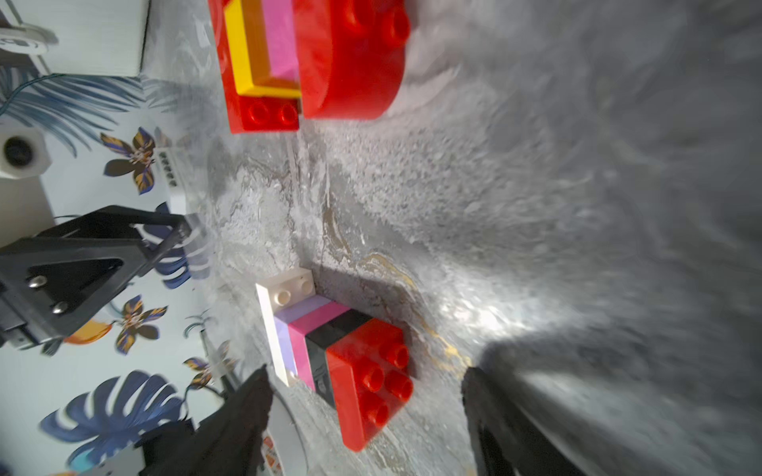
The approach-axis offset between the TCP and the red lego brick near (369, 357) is 1.5 centimeters.
